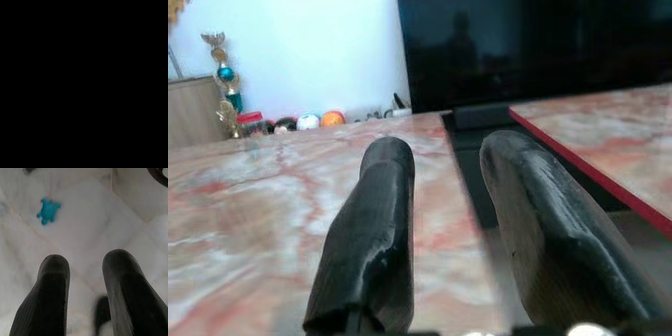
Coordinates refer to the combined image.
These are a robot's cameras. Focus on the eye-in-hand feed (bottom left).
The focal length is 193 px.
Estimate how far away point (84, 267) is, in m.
0.68
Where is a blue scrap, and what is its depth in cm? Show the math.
Position in the image: (47, 210)
Endpoints: (42, 223), (52, 200)
Span in the image = sqrt((52 - 42)^2 + (223 - 200)^2) = 25 px
True span ≈ 9.2 cm
Depth = focal length * true span / span in the image = 193 * 9.2 / 25 = 71.0 cm
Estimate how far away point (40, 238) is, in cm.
69.3
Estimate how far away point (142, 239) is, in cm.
66.9
